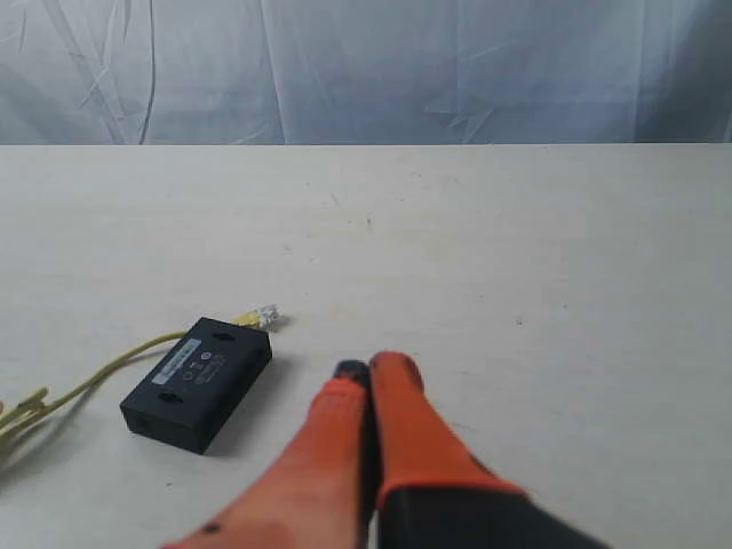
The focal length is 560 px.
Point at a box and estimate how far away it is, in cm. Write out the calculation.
Location: (196, 382)
Endpoints: (154, 438), (237, 324)
Span in pixels = sqrt((237 - 154)^2 + (438 - 324)^2) = 141 px
True span: about 8.7 cm
Depth = focal length * true span / span in pixels = 560 * 8.7 / 141 = 34.6 cm
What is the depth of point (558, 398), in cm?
34.7
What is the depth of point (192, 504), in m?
0.303
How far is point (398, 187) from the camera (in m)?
0.594
